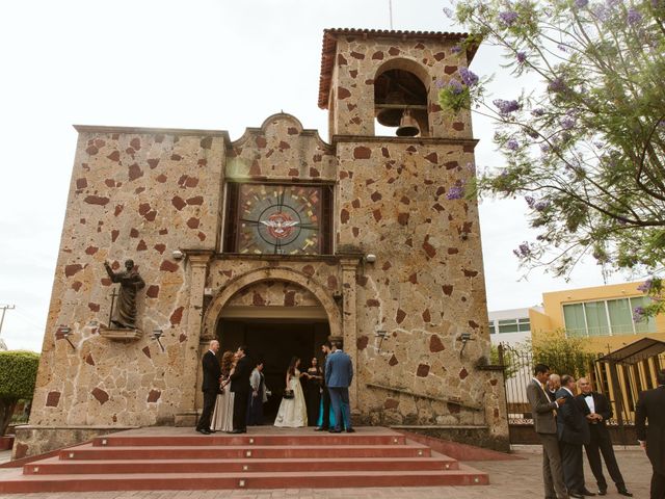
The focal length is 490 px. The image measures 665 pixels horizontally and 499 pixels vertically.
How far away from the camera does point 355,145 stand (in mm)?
12250

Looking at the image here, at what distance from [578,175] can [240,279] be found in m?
7.06

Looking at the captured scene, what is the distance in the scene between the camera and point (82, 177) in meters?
11.7

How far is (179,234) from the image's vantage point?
37.3ft

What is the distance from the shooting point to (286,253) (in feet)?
38.1

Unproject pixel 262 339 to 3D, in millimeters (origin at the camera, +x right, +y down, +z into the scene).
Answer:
(-2140, 2743, 14820)

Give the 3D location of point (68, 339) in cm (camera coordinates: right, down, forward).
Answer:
(-573, 195, 1052)

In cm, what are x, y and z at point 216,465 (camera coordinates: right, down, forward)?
(-171, 319, 718)

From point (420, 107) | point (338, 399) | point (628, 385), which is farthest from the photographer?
point (628, 385)

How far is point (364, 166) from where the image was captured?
12102 millimetres

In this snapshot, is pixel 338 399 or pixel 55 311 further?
pixel 55 311

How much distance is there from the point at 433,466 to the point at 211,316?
5681 millimetres

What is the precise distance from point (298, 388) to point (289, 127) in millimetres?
6478

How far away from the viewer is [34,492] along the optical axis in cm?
648

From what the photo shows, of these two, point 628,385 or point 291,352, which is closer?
point 291,352

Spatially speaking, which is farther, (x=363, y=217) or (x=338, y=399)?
(x=363, y=217)

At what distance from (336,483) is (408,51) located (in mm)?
11049

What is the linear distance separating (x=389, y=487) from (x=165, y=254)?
7174 mm

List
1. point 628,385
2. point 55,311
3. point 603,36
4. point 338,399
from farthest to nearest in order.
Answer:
point 628,385 > point 55,311 > point 338,399 > point 603,36

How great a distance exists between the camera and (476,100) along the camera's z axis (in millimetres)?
8234

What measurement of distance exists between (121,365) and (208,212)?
3.89m

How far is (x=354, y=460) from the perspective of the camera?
741cm

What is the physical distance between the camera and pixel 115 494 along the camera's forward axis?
642 cm
